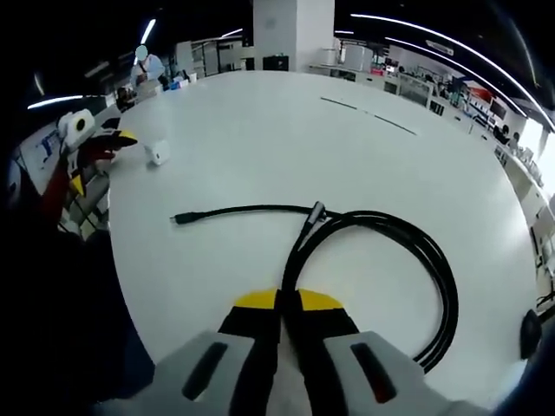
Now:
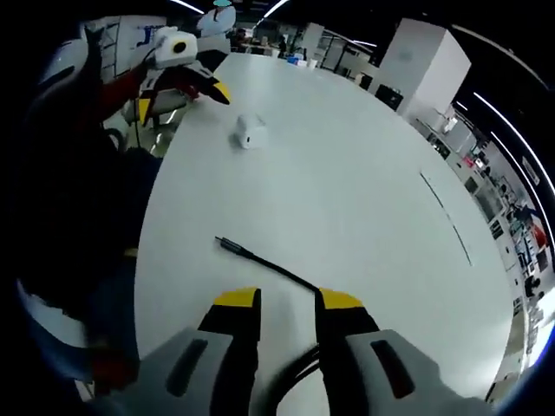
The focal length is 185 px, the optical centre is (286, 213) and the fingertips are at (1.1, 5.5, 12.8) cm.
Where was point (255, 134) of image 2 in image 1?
[160, 149]
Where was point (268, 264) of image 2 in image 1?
[220, 211]
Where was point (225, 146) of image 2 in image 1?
[147, 172]
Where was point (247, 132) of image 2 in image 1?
[154, 151]
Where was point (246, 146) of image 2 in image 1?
[159, 162]
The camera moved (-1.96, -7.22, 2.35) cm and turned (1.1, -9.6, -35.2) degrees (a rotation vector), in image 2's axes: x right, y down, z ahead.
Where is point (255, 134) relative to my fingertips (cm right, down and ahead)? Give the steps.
Match in image 1: (160, 149)
Lens distortion: too large to triangulate
Depth by eye ≈ 23.4 cm
Right of the camera ≈ -4.2 cm
Down from the camera ≈ -10.7 cm
From the fingertips = (right, down, depth) - fingertips = (-4.2, -10.7, 23.4) - (1.1, 5.5, 12.8) = (-5.3, -16.2, 10.6) cm
Would the fingertips close on that exact spot? no
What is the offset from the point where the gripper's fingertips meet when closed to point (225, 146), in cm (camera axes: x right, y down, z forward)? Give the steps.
Match in image 1: (147, 172)
Lens distortion: too large to triangulate
Depth by eye ≈ 24.5 cm
Right of the camera ≈ -8.8 cm
Down from the camera ≈ -9.7 cm
From the fingertips = (right, down, depth) - fingertips = (-8.8, -9.7, 24.5) - (1.1, 5.5, 12.8) = (-9.9, -15.2, 11.7) cm
Would the fingertips close on that exact spot? no
